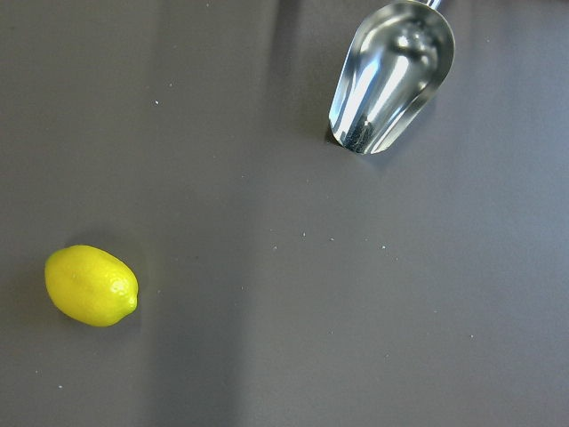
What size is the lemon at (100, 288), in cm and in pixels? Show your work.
True size ≈ 8.4 cm
Edges: (45, 268), (136, 302)
Apparent size = √((136 − 45)² + (302 − 268)²) = 97 px
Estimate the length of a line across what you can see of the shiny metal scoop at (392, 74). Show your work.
True size ≈ 9.0 cm
Edges: (347, 56), (434, 91)
Apparent size = √((434 − 347)² + (91 − 56)²) = 94 px
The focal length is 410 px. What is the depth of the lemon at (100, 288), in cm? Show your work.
Distance from the camera = focal length × true size ÷ apparent size = 410 × 8.4 ÷ 97 = 35.5 cm
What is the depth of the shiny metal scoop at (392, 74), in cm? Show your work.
Distance from the camera = focal length × true size ÷ apparent size = 410 × 9.0 ÷ 94 = 39.3 cm
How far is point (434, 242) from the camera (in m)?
0.401
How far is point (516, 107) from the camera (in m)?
0.409
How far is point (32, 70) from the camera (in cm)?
42.6
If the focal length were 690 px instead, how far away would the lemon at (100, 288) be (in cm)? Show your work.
Distance from the camera = focal length × true size ÷ apparent size = 690 × 8.4 ÷ 97 = 59.8 cm
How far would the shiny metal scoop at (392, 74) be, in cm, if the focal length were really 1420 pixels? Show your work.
Distance from the camera = focal length × true size ÷ apparent size = 1420 × 9.0 ÷ 94 = 136.0 cm
